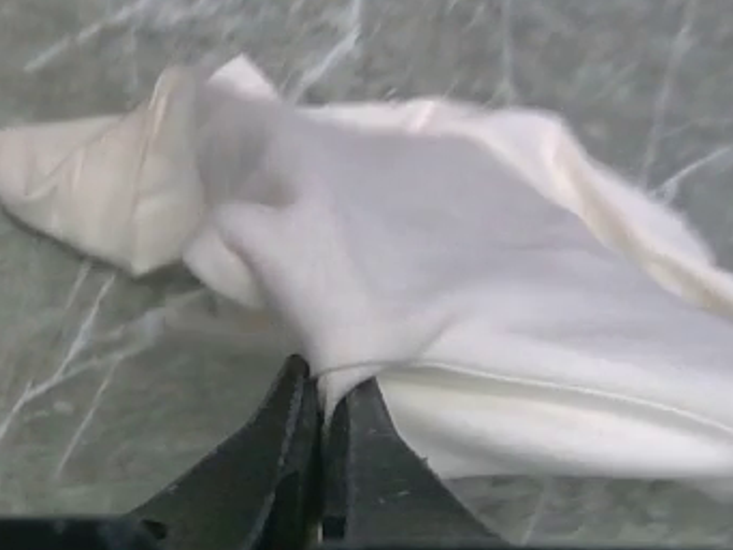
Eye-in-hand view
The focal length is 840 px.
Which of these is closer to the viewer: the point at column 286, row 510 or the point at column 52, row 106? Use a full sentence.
Of the point at column 286, row 510 and the point at column 52, row 106, the shallower in depth is the point at column 286, row 510.
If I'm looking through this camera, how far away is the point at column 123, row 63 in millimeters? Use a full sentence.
From the viewpoint of this photo, the point at column 123, row 63 is 409mm away.
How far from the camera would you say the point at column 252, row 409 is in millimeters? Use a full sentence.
Measured from the camera, the point at column 252, row 409 is 422mm away.
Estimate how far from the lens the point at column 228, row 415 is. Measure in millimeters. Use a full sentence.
In camera coordinates, the point at column 228, row 415 has a depth of 415mm.
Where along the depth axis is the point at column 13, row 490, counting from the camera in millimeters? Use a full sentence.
By my estimate, the point at column 13, row 490 is 363mm from the camera.
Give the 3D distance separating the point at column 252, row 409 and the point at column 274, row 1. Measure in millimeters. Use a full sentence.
The vector from the point at column 252, row 409 to the point at column 274, row 1 has a length of 218mm.
